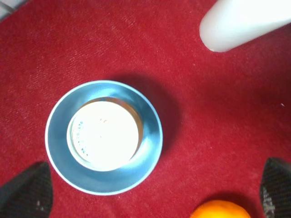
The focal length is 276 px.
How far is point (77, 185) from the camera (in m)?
0.274
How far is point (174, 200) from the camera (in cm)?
33.4
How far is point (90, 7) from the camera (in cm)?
31.8
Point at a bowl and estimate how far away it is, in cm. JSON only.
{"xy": [149, 141], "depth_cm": 30.3}
